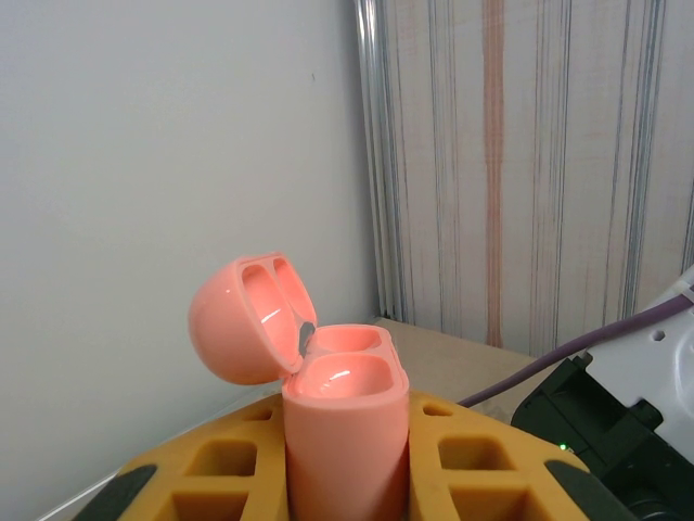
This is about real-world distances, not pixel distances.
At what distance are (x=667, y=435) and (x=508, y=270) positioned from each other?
0.647 meters

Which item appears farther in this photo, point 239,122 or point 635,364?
point 239,122

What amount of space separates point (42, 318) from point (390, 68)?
0.747m

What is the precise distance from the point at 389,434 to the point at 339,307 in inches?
36.86

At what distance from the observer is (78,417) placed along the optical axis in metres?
0.610

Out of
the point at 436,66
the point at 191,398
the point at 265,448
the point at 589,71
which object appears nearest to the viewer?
the point at 265,448

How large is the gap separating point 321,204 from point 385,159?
0.172m

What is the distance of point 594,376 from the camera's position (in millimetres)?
226

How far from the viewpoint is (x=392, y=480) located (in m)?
0.064

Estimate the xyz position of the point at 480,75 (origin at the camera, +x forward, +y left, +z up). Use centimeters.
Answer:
(74.7, -24.6, 32.4)

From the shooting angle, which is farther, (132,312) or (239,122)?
(239,122)

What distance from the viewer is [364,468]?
0.062 metres

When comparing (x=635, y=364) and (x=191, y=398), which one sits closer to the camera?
(x=635, y=364)

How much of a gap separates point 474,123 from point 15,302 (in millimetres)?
768

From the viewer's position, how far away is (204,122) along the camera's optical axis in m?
0.687

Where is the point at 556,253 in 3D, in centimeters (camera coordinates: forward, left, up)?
(73.9, -37.6, 0.8)

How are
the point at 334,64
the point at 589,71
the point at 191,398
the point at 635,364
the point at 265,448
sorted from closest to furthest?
the point at 265,448 < the point at 635,364 < the point at 589,71 < the point at 191,398 < the point at 334,64

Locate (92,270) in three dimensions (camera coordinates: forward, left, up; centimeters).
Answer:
(59.8, 35.6, -1.9)

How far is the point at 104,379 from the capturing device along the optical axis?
2.066 feet

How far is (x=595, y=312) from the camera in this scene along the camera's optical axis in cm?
71.9

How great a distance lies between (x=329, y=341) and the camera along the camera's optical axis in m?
0.093

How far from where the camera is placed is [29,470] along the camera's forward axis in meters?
0.574

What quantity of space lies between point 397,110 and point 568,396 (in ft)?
2.454
